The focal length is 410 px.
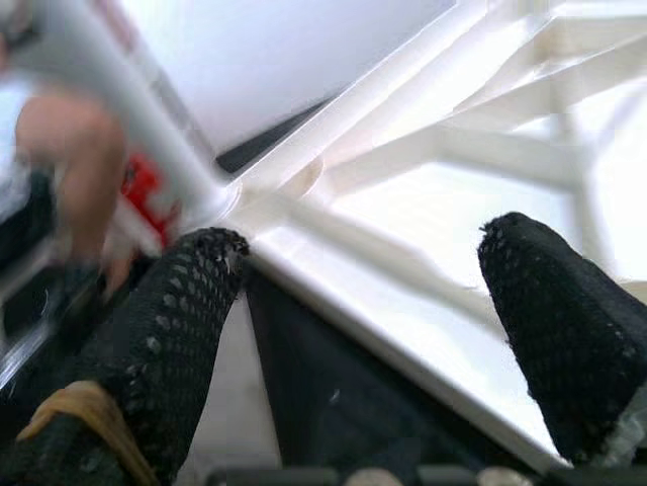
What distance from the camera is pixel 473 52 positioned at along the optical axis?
1.220 ft

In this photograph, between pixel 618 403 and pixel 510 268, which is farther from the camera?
pixel 510 268

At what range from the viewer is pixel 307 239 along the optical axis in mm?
294

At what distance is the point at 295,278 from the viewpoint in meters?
0.273

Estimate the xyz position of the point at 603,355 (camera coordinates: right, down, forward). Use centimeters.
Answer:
(4.1, 1.7, 6.0)

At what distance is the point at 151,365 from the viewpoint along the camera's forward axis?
2.39 inches

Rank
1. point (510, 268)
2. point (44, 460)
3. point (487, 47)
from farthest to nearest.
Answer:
point (487, 47), point (510, 268), point (44, 460)

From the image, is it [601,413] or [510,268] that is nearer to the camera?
[601,413]

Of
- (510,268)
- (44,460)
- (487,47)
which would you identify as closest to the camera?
(44,460)

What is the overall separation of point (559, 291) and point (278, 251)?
0.236 m

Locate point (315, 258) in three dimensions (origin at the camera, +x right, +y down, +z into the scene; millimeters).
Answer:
(-6, 14, 275)

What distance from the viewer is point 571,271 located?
70 mm

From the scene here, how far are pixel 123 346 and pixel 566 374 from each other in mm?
71

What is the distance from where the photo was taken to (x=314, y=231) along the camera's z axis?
0.964 feet

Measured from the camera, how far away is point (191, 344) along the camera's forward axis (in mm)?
70

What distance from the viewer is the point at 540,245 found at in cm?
7.9

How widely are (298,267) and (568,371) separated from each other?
21.6cm

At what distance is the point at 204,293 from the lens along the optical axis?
0.079 m

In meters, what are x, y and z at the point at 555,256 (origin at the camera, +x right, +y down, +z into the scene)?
(0.042, 0.003, 0.074)

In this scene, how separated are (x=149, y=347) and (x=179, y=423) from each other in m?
0.014

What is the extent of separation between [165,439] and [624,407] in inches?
2.65

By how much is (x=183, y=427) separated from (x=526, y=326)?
2.57 inches
